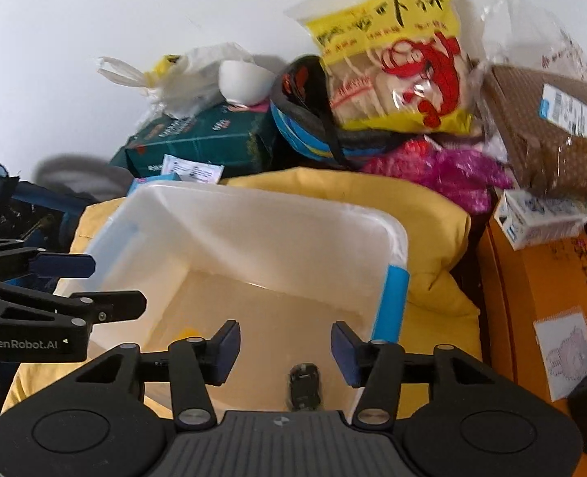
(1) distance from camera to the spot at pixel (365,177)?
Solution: 0.379m
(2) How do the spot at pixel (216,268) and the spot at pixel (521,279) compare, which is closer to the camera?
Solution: The spot at pixel (521,279)
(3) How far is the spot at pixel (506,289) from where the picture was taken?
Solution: 0.268m
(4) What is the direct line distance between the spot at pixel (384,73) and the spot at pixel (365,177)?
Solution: 0.150m
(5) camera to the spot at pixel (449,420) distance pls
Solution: 0.049m
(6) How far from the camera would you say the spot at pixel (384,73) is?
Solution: 0.354m
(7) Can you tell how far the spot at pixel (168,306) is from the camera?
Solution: 0.361m
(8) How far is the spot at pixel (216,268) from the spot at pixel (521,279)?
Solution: 0.351m
